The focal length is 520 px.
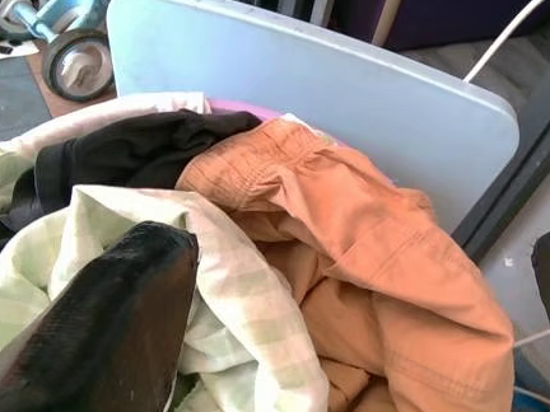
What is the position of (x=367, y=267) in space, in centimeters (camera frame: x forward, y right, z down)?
(24.5, 4.5, 3.0)

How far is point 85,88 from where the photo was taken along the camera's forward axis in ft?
3.852

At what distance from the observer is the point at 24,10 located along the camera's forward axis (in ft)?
4.041

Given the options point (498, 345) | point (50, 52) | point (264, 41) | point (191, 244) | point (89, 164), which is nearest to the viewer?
point (191, 244)

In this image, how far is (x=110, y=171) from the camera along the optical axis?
0.963ft

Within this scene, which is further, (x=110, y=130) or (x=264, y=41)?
(x=264, y=41)

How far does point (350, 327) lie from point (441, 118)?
216mm

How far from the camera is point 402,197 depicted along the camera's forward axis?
0.289 m

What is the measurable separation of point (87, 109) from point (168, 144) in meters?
0.110

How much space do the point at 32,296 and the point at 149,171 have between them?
0.096m

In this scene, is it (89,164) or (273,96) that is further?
(273,96)

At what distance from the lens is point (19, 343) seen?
0.215ft

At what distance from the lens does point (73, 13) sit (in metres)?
1.223

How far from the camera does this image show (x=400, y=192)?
11.60 inches

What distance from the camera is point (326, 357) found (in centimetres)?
28.2

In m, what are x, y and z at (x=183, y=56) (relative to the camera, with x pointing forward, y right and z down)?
(0.444, -0.075, -0.126)

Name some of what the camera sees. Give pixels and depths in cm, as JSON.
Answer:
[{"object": "pale green checked cloth", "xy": [15, 294], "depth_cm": 21.8}, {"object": "orange garment", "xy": [391, 295], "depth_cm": 24.7}]

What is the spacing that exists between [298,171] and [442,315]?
0.343ft
